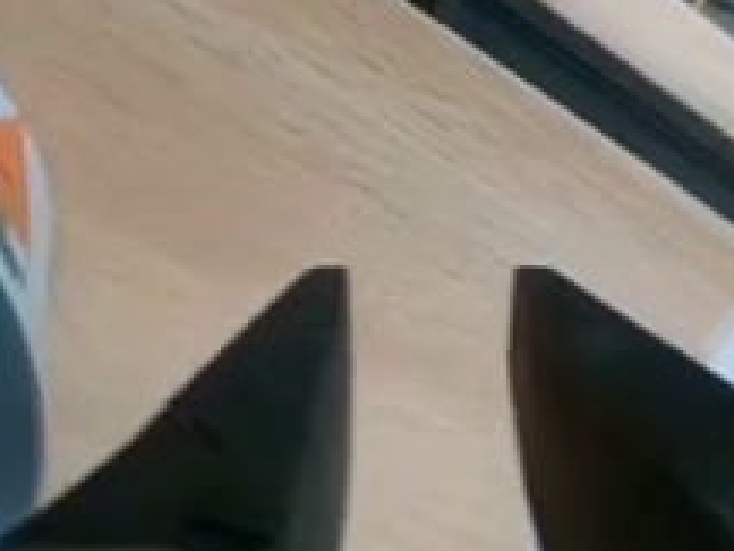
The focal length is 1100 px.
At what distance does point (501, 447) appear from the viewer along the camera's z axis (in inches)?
6.94

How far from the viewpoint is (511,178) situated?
6.34 inches

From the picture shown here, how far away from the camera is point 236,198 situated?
0.498 ft

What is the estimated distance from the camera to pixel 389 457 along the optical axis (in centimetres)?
17.2

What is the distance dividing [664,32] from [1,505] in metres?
0.243

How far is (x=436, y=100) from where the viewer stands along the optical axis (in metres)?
0.154

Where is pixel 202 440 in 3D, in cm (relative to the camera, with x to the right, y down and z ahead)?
(-1.1, 1.0, 7.2)

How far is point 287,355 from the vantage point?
85 millimetres

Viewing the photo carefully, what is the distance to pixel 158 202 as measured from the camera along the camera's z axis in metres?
0.149

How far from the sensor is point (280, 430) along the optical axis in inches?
2.90

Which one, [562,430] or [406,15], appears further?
[406,15]

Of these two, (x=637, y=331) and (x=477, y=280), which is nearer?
(x=637, y=331)

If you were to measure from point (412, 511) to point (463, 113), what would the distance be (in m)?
0.062

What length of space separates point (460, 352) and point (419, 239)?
0.019 meters

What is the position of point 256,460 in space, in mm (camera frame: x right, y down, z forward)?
(-7, 11, 70)

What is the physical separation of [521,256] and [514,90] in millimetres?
25

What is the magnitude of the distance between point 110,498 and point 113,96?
8.8cm

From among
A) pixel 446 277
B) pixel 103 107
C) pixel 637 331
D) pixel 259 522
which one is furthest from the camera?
pixel 446 277

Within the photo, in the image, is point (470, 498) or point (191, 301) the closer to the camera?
point (191, 301)

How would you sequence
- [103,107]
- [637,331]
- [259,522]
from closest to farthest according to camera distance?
[259,522], [637,331], [103,107]

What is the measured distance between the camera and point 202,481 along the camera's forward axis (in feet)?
0.219

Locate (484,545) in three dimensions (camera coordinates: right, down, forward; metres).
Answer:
(0.018, 0.042, 0.181)

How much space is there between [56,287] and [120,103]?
0.087 ft
